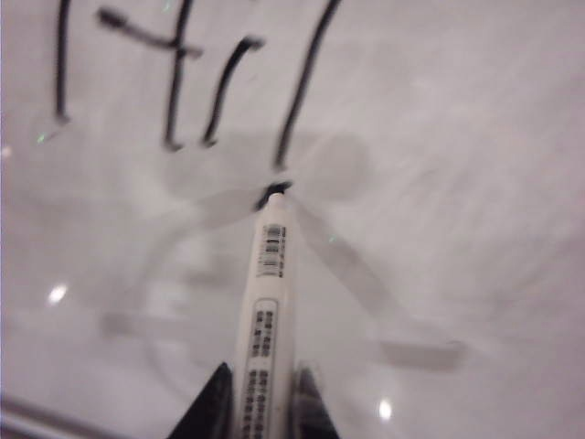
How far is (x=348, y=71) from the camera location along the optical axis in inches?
5.46

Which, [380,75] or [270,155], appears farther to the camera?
[270,155]

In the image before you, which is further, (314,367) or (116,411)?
(116,411)

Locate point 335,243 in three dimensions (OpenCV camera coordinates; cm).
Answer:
(1.6, 1.1, 17.7)

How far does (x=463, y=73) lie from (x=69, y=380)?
27.9cm

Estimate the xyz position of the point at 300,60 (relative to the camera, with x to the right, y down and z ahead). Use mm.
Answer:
(1, -52, 139)

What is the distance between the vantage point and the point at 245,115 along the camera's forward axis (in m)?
0.152

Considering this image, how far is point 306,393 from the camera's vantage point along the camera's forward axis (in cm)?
8.7

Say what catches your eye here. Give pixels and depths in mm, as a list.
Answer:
- marker [267, 303]: 110 mm

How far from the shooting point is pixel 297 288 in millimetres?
194

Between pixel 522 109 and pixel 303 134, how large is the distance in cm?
7.4

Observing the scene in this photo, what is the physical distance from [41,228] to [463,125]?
18.8 cm

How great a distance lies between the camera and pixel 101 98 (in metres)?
0.156

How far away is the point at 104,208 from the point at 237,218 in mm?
60

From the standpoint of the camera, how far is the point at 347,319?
20.0cm

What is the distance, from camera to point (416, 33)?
130mm

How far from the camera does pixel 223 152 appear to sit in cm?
16.1

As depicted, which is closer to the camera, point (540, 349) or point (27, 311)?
point (540, 349)
